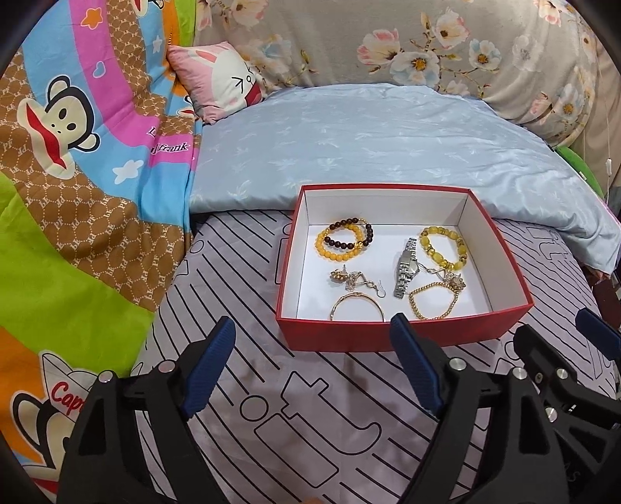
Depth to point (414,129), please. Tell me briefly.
Estimated at 49.4 cm.
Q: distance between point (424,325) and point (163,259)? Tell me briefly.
They're about 35.5 cm apart.
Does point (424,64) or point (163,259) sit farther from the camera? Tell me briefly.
Point (424,64) is further.
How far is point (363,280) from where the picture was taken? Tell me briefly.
That's 25.9 cm.
